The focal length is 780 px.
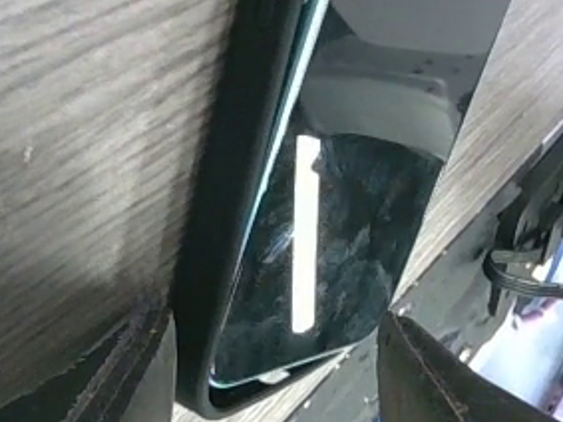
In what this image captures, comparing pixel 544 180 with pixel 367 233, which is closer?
pixel 367 233

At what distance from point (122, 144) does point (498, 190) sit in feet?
0.769

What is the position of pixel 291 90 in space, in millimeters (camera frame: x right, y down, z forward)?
(2, -22, 143)

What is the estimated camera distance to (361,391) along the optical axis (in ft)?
0.909

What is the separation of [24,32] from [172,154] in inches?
1.58

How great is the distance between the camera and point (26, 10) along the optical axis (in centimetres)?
10.3

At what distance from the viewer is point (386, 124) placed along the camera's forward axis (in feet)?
0.595

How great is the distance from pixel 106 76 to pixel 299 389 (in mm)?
134

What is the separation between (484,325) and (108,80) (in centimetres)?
31.0

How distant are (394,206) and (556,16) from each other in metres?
0.145

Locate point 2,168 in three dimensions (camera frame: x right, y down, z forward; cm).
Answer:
(-3.9, -0.6, 10.9)

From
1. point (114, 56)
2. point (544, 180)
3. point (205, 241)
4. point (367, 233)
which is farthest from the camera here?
point (544, 180)

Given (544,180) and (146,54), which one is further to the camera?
(544,180)

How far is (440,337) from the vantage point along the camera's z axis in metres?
0.336

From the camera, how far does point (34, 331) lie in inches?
4.96

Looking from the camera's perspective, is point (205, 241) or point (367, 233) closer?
point (205, 241)

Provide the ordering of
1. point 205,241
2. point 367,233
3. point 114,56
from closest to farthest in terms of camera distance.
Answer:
point 114,56 < point 205,241 < point 367,233

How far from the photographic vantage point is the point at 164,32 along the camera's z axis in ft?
0.414

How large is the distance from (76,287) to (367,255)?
91 millimetres

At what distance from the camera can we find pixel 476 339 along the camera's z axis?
1.268 ft

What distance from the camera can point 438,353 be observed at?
0.382 feet

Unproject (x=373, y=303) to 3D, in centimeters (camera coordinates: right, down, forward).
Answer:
(2.6, 2.6, 21.9)

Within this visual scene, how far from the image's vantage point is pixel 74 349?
136 millimetres
